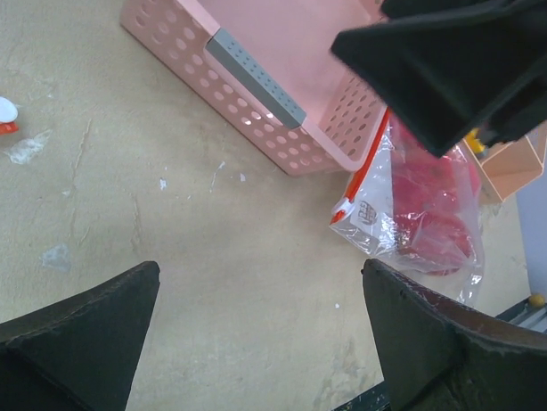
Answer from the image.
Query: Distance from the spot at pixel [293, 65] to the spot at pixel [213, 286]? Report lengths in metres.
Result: The distance is about 0.237m.
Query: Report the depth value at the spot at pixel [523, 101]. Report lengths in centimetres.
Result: It's roughly 15.2cm from the lens.
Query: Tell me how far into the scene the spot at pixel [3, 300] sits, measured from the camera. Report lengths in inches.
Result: About 7.9in.
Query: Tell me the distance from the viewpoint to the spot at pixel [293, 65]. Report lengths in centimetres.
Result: The spot at pixel [293, 65] sits about 36.1cm away.
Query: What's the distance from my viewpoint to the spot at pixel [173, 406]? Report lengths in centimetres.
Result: About 24.8cm from the camera.
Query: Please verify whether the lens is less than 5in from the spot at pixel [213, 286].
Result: no
